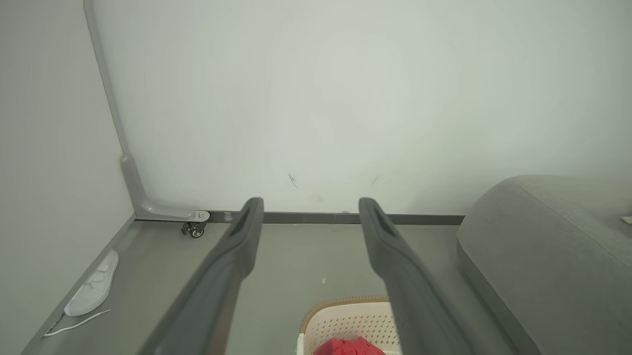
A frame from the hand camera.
From where the picture was taken, point (539,51) is about 61 cm away.
The distance between the camera and point (139,91) comes out to 59 cm.
Seen from the camera, point (504,59) lies at a depth of 62 cm.
